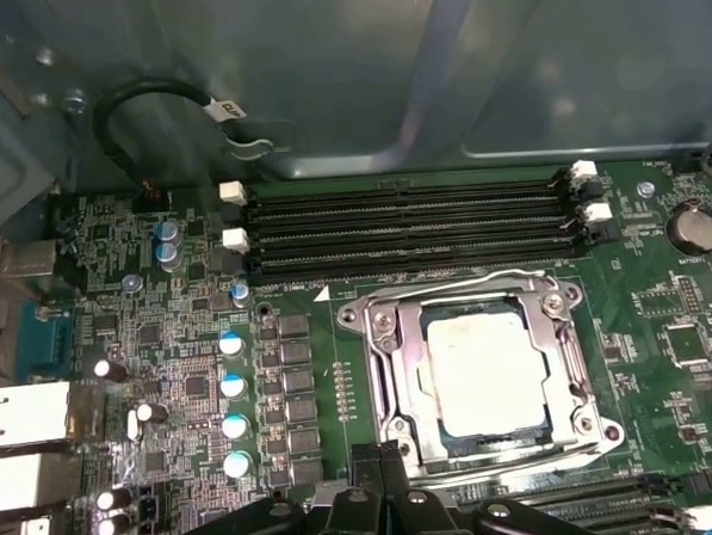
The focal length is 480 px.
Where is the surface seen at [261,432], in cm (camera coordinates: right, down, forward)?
(-3.3, 5.9, 16.6)

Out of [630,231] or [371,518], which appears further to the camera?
[630,231]

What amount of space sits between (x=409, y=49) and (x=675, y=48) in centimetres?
9.3

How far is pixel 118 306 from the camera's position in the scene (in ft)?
0.58

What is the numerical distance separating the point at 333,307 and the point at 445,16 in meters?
0.11

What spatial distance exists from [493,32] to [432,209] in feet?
0.24

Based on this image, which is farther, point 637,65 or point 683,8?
point 637,65

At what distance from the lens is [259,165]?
7.70 inches

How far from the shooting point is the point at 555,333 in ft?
0.60

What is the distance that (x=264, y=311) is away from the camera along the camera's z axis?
7.18 inches

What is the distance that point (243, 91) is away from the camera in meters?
0.16

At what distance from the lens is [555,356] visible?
18.1cm

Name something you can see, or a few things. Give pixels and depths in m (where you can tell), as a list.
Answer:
- black cable (152,88)
- thin wire lever (458,283)
- silvery cpu cover (410,361): 0.175 m

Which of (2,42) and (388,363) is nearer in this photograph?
(2,42)

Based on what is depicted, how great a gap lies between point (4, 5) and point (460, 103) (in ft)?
0.46

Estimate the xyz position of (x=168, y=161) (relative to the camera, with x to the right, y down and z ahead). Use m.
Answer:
(-0.072, -0.041, 0.182)

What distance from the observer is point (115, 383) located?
167 millimetres

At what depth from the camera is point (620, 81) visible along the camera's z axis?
0.17 metres
